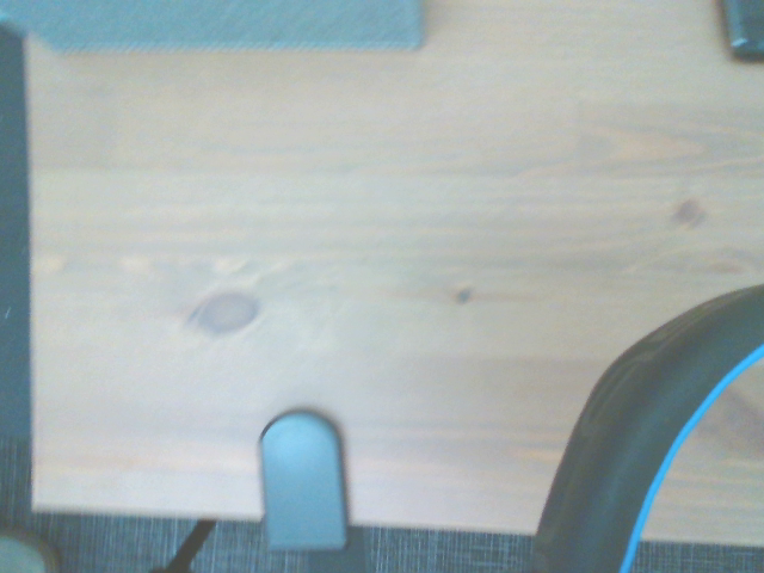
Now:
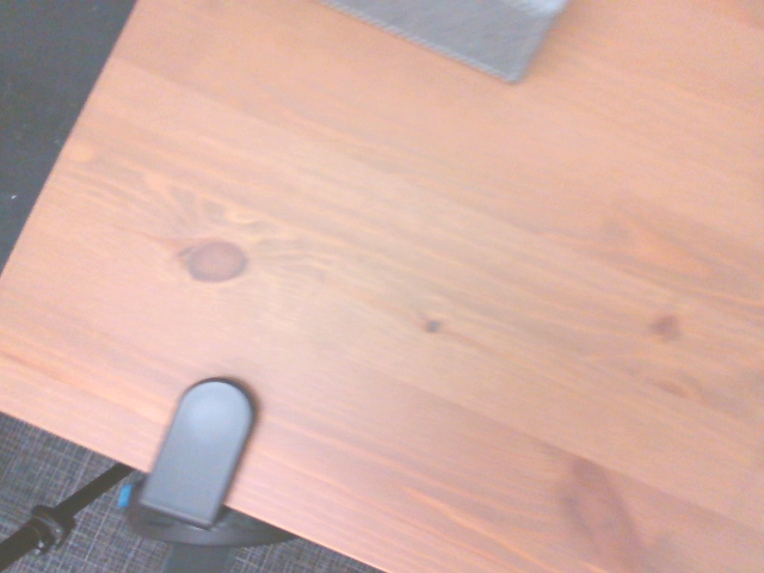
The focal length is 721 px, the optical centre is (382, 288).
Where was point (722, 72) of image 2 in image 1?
out of view
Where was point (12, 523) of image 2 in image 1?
out of view
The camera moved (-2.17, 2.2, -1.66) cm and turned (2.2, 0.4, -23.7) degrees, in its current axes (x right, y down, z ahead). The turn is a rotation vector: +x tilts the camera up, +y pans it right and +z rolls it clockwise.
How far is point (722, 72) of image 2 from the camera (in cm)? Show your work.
Match in image 1: out of view, so can't triangulate
Estimated depth ≈ 36.4 cm
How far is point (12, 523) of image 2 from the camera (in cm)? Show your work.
Match in image 1: out of view, so can't triangulate
Estimated depth ≈ 113.9 cm
